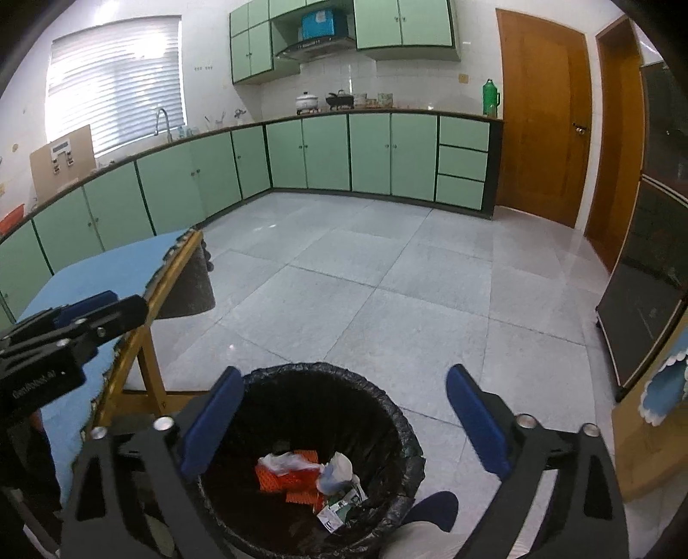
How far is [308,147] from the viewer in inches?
83.52

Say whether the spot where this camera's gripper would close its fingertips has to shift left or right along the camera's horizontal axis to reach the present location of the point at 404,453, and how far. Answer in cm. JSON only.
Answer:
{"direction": "right", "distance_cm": 7.9}

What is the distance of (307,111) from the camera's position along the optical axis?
212.5 centimetres

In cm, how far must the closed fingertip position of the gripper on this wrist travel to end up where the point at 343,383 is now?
30.8

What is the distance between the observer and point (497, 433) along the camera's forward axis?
0.06m

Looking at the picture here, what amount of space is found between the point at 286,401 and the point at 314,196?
217.4cm

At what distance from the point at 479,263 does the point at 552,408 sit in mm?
853

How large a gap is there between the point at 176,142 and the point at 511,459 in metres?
2.28

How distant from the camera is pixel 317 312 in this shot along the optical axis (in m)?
1.01

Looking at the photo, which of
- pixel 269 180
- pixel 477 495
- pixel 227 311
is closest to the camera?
pixel 477 495

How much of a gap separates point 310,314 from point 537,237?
1712 mm

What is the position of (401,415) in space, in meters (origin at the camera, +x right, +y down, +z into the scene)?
(0.084, 0.182, 0.358)

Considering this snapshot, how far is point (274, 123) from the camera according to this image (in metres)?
2.11

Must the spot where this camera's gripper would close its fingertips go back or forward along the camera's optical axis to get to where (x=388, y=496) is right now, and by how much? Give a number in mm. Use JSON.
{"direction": "forward", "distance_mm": 143}

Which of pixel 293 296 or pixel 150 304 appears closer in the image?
pixel 150 304

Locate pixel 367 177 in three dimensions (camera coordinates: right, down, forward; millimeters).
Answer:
(186, -960, 2050)

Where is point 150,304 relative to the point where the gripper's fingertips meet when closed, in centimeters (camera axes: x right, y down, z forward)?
(-25.9, -2.1, 15.2)

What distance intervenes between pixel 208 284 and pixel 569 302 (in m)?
1.50

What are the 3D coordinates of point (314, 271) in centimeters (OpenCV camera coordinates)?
(-14.8, -10.3, 125.5)

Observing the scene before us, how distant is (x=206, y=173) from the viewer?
181.3 centimetres

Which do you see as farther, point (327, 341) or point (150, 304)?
point (327, 341)

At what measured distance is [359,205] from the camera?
6.631 ft

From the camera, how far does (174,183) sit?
5.212 ft

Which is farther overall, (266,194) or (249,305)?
(266,194)

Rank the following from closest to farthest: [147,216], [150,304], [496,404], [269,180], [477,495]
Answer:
[496,404]
[150,304]
[477,495]
[147,216]
[269,180]

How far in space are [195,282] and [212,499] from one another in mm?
447

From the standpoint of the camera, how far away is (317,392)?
1.435ft
